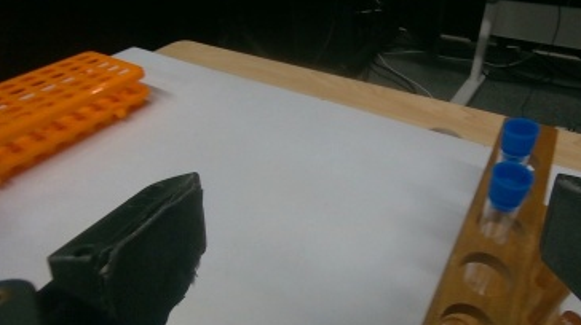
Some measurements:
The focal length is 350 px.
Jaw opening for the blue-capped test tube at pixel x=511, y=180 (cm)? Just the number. 1.4
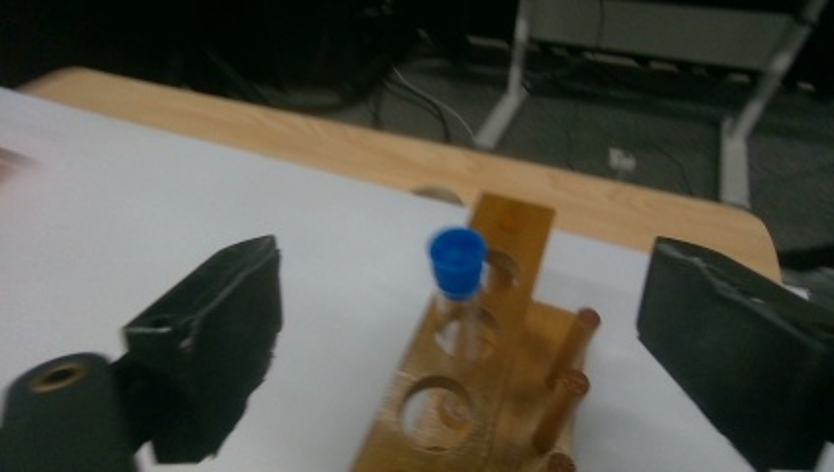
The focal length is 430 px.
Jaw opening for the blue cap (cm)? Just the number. 1.3
